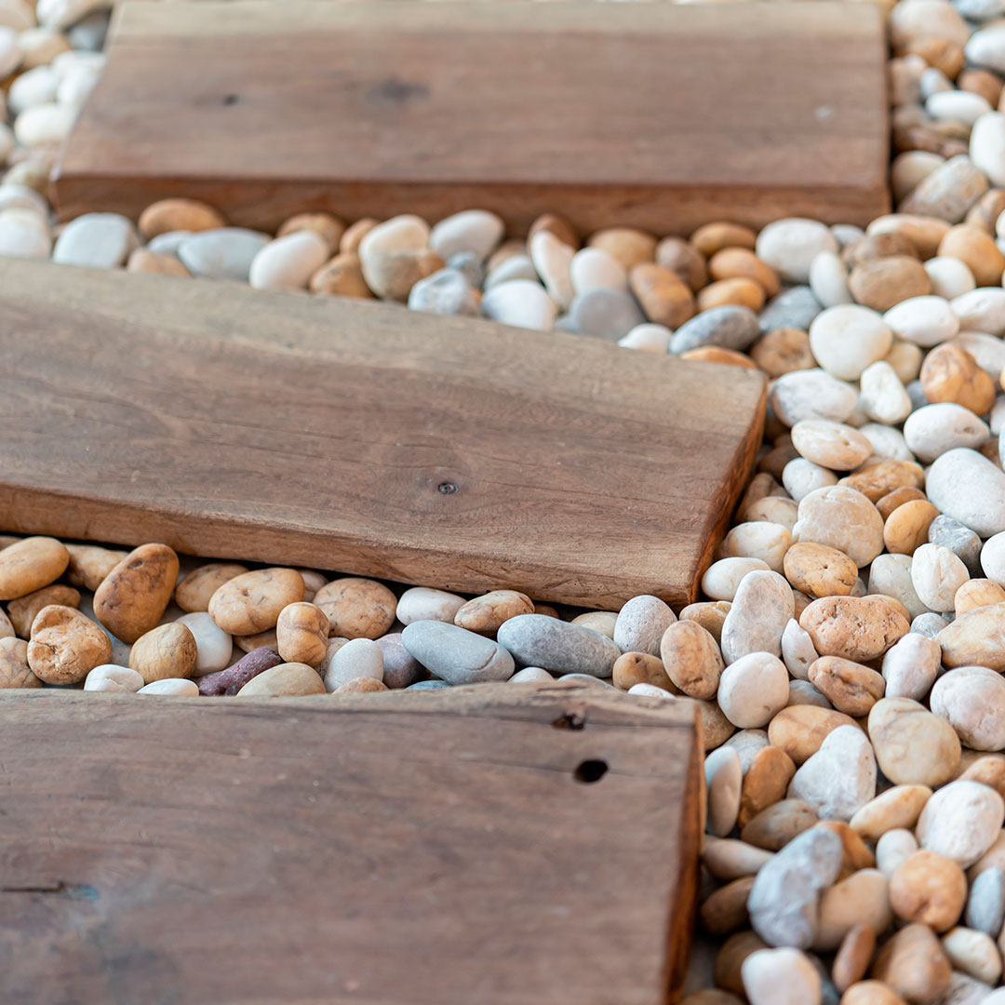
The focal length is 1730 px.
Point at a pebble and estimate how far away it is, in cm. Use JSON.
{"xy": [795, 889], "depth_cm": 67.3}
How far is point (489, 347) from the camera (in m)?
0.920
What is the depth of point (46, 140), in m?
1.186
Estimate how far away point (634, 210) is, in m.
1.059
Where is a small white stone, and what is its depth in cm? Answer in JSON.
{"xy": [850, 340], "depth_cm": 93.3}
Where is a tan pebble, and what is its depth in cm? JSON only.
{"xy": [137, 591], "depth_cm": 83.8}
